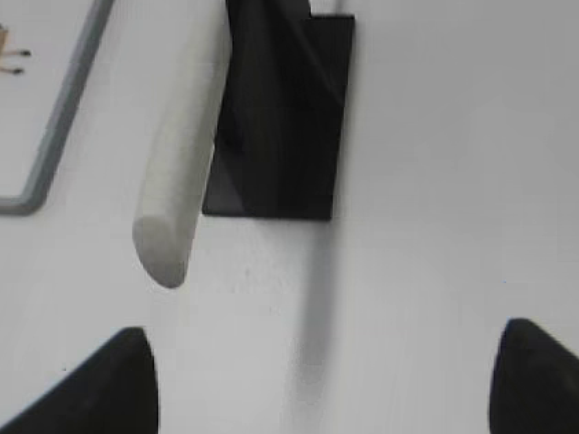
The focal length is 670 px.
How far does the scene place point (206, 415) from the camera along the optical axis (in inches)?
14.32

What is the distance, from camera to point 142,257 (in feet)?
0.829

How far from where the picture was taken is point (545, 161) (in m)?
0.397

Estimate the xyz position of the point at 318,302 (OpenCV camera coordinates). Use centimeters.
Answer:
(1.6, 4.9, 38.1)

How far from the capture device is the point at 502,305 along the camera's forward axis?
363mm

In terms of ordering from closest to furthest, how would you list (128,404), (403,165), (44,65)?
(128,404)
(403,165)
(44,65)

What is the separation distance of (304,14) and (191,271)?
18.1cm

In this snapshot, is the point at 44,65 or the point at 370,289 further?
the point at 44,65

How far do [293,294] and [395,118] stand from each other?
132mm

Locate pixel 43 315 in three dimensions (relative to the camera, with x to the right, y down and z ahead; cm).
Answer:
(-14.3, 5.8, 40.4)

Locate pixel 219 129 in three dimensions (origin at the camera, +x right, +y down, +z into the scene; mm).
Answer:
(-33, -42, 327)

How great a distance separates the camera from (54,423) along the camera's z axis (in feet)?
0.283

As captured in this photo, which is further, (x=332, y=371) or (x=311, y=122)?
(x=311, y=122)

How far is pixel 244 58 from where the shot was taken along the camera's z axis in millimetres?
320

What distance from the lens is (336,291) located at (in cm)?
38.2

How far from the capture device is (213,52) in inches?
11.39

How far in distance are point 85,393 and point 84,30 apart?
442 mm

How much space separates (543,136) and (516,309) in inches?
4.46

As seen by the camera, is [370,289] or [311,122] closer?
[370,289]

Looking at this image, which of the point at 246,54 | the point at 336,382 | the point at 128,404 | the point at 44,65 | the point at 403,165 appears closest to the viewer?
the point at 128,404

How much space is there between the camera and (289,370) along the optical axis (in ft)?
1.204

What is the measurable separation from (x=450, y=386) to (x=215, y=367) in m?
0.128

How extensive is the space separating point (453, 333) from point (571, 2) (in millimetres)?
246
